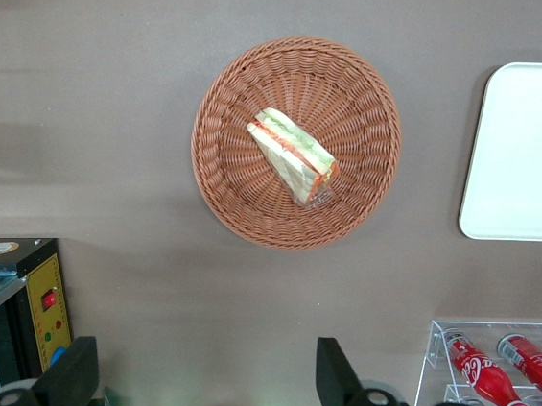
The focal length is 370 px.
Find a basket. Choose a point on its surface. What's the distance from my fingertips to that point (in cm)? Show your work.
Where the fingertips would meet: at (210, 343), depth ≈ 16.3 cm
Basket: at (310, 79), depth ≈ 53.6 cm
Ahead = object depth − fingertip depth = 53.6 − 16.3 = 37.3 cm
Right of the fingertips ≈ 11.7 cm
Down from the fingertips ≈ -26.1 cm
Distance = √(ahead² + right² + down²) = √(37.3² + 11.7² + (-26.1)²) = 47.0 cm
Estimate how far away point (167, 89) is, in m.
0.553
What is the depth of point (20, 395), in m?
0.105
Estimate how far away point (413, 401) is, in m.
0.700
